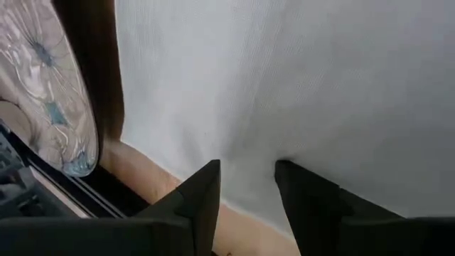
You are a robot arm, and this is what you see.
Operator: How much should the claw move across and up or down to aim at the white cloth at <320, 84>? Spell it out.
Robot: right by twenty-one millimetres, up by forty-three millimetres
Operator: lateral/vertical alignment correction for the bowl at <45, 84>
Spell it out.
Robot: left by one hundred sixty-one millimetres, up by twenty-seven millimetres
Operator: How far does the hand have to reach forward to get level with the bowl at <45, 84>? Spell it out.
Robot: ninety-one millimetres
